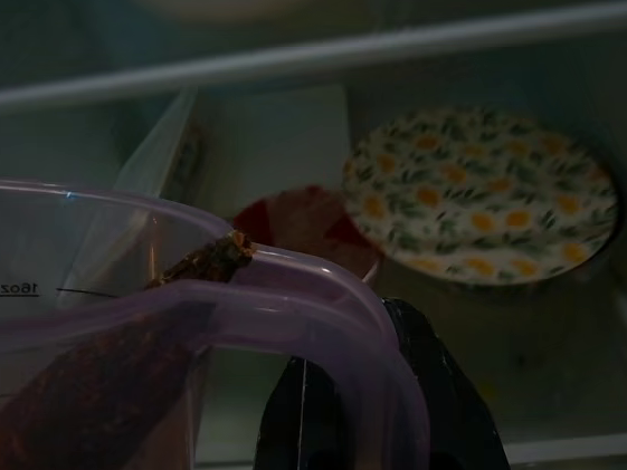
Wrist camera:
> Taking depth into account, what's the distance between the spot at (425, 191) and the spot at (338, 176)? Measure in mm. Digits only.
78
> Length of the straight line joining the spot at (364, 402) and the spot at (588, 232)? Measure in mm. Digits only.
270
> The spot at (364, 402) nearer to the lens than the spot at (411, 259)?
Yes.
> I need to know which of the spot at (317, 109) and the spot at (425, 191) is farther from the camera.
spot at (317, 109)
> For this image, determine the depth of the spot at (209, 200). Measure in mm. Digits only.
377
